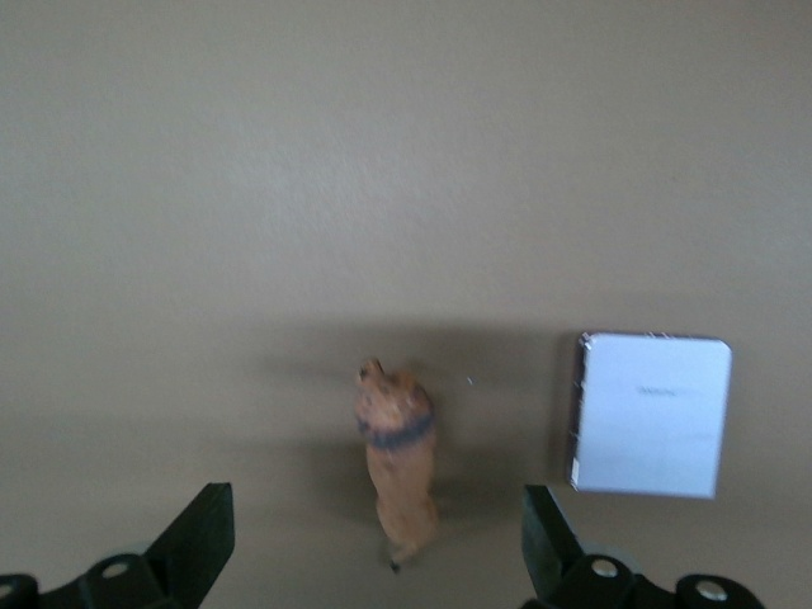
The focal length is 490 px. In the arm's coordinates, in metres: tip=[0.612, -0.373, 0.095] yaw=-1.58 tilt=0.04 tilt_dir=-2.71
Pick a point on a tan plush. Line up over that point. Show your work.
Tan plush: at (393, 406)
Where the gripper would land: (383, 441)
Offset right in the image ≈ 0.005 m
Offset up in the image ≈ 0.016 m
Image right, in the arm's axes = (cos(yaw), sin(yaw)) = (cos(-1.58), sin(-1.58)) = (-0.009, -1.000)
Image up, in the arm's axes = (-sin(yaw), cos(yaw)) = (1.000, -0.009)
Move = offset right × image right + offset up × image up = 0.005 × (-0.009, -1.000) + 0.016 × (1.000, -0.009) = (0.016, -0.005) m
Goal = tip + move = (0.612, -0.373) + (0.016, -0.005) = (0.628, -0.378) m
Distance to move = √(0.016² + (-0.005)²) = 0.017 m
Lined up before the move (within 0.02 m)? 0.017 < 0.02, so yes
